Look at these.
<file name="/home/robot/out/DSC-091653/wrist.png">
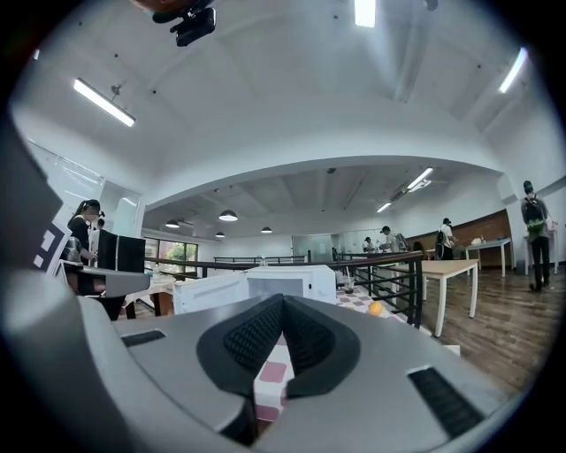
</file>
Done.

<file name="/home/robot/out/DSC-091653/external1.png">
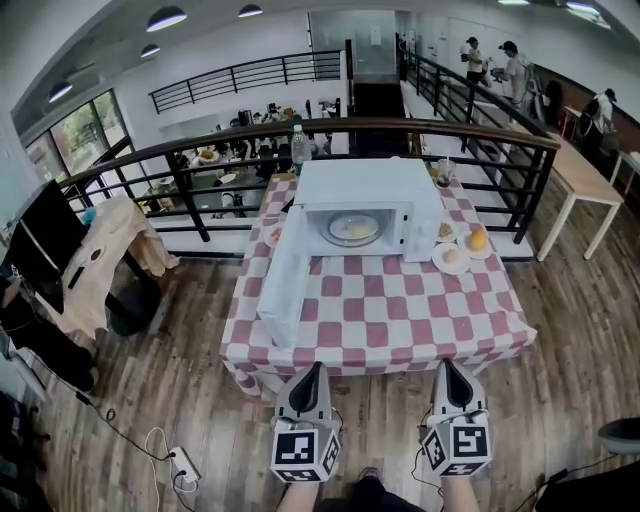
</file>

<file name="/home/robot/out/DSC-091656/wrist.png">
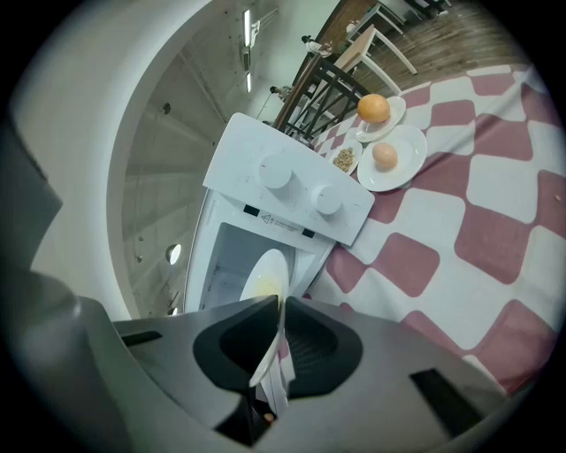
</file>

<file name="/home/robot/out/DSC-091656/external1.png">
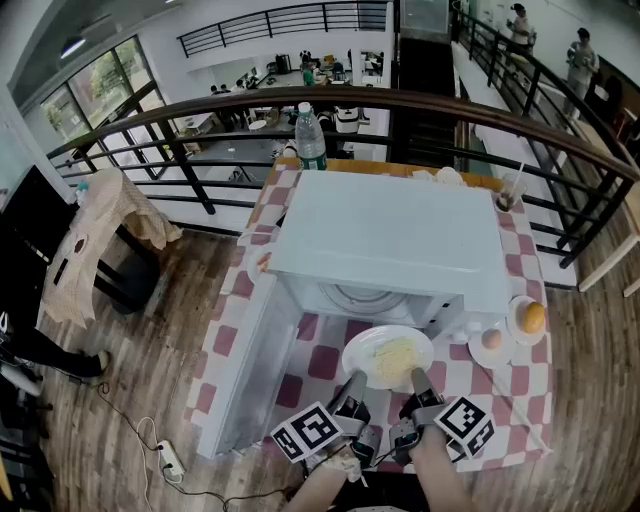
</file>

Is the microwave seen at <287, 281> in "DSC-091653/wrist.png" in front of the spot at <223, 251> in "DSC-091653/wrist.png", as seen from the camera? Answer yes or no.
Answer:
yes
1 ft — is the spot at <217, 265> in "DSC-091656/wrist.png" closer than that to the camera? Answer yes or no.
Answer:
no
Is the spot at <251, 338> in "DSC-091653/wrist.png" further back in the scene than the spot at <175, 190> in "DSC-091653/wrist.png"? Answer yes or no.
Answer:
no
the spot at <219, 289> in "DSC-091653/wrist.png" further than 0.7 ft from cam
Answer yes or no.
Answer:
yes
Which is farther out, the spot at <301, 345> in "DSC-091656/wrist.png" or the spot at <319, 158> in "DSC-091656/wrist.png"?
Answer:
The spot at <319, 158> in "DSC-091656/wrist.png", I'd say.
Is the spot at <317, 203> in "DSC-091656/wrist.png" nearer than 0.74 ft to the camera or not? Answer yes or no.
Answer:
yes
